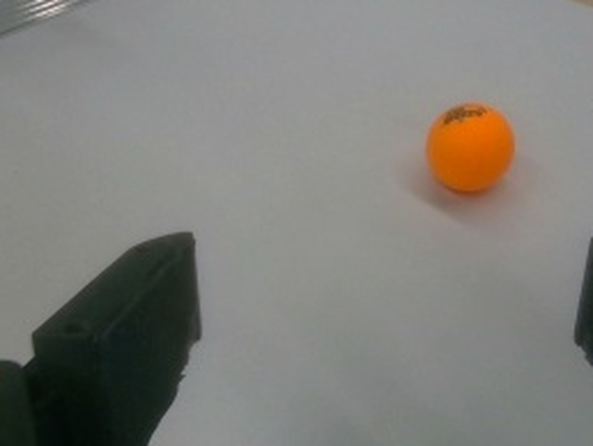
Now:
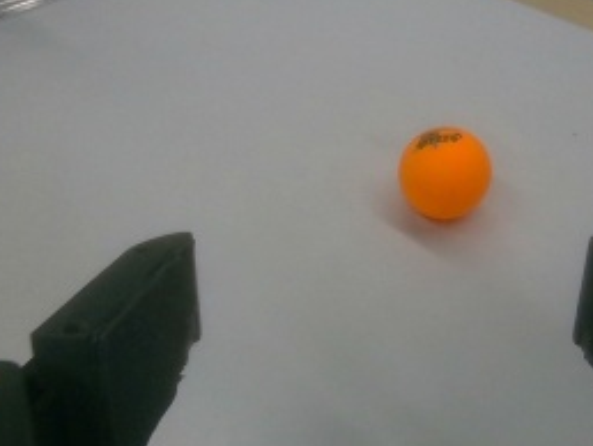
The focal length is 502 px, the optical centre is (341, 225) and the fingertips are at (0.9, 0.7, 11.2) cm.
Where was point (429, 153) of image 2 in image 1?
[455, 127]
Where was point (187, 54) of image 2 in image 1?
[219, 46]
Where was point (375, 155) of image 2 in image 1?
[402, 133]
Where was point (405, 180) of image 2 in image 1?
[432, 154]
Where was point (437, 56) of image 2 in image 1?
[460, 40]
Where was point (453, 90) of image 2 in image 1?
[476, 72]
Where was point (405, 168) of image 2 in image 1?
[432, 143]
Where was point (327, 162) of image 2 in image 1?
[356, 142]
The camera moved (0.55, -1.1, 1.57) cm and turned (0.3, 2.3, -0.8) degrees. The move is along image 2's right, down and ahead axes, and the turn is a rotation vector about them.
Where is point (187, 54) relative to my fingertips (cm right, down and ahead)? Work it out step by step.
Match in image 1: (219, 46)
Lens distortion: small, but the shift is too small to rely on once the turn is undone
Estimated depth ~ 31.8 cm
Right of the camera = (x - centre x) * depth / focal length = (187 - 341) * 31.8 / 502 = -9.8 cm
Down from the camera = (y - centre y) * depth / focal length = (54 - 225) * 31.8 / 502 = -10.8 cm
Offset = (right, down, depth) - fingertips = (-9.8, -10.8, 31.8) - (0.9, 0.7, 11.2) = (-10.7, -11.5, 20.6) cm
Between the fingers? no
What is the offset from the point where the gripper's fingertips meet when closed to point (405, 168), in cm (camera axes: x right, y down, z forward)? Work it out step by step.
Match in image 1: (432, 143)
Lens distortion: small
Without the rotation = (432, 143) rotated by (-0.3, -2.3, 0.8) degrees = (412, 147)
Parallax in y = 147 - 168 = -21 px
Pixels from centre = 147 - 225 = -78 px
Depth = (focal length * move down - pixels from centre * move ahead) / parallax = (502 * (-1.1) - (-78) * 1.57) / (-21) = (-552.2 - (-122.46)) / (-21) = -429.74 / (-21) = 20.5 cm
Right of the camera = (x - centre x) * depth / focal length = (405 - 341) * 20.5 / 502 = 2.6 cm
Down from the camera = (y - centre y) * depth / focal length = (168 - 225) * 20.5 / 502 = -2.3 cm
Offset = (right, down, depth) - fingertips = (2.6, -2.3, 20.5) - (0.9, 0.7, 11.2) = (1.7, -3.0, 9.3) cm
Between the fingers? no
